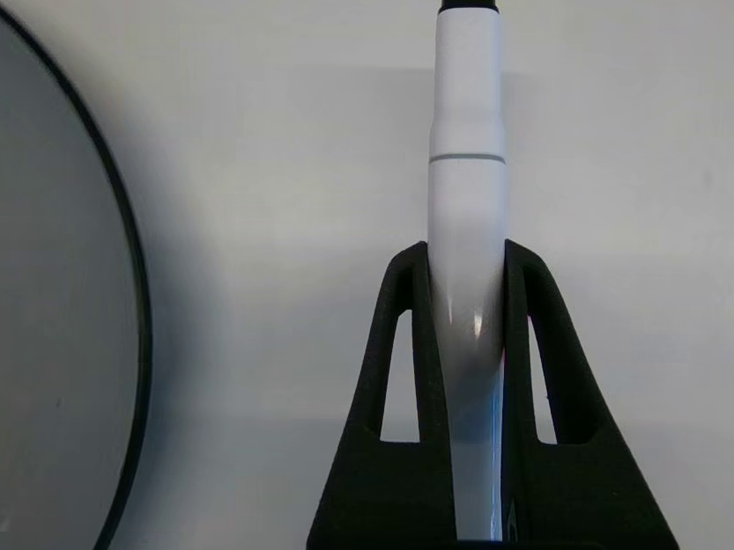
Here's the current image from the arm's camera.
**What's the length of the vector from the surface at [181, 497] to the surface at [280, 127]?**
Roughly 11.8 centimetres.

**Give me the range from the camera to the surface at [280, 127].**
Roughly 18.2 centimetres.

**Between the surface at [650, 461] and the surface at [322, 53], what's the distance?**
Roughly 16.2 centimetres.

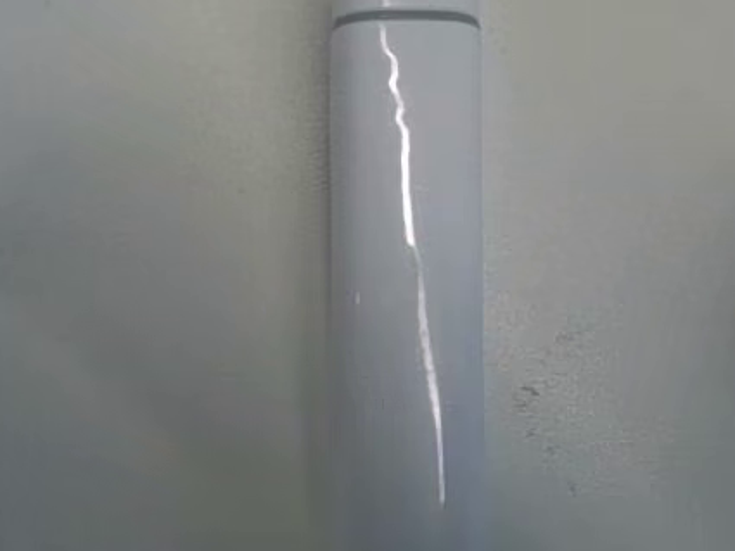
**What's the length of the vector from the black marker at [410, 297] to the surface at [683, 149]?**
Roughly 4.3 centimetres.

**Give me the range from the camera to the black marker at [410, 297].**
Roughly 12.9 centimetres.

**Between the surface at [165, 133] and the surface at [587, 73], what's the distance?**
Roughly 5.4 centimetres.

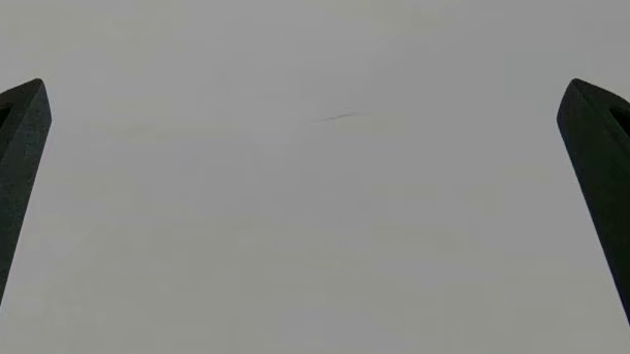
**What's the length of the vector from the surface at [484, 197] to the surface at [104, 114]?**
Roughly 14.3 centimetres.

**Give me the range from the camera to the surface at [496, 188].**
Roughly 25.5 centimetres.

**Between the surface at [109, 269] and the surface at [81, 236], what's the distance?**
Roughly 1.6 centimetres.

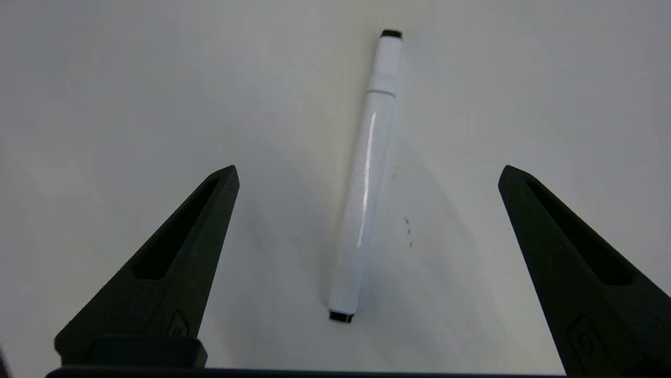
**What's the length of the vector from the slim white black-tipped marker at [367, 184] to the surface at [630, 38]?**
Roughly 20.1 centimetres.

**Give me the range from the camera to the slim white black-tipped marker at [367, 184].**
Roughly 19.6 centimetres.

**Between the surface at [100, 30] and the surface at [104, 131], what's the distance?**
Roughly 7.2 centimetres.

